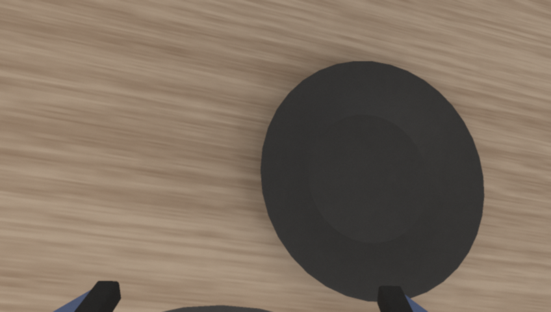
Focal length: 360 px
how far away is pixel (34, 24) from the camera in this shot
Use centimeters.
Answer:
23.2
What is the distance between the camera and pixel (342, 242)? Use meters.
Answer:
0.240
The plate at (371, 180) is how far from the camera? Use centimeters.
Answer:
25.7
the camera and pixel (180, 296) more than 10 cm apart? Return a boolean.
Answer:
true
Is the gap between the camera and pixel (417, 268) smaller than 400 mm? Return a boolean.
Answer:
true
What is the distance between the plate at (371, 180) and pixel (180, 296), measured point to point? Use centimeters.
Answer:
14.9
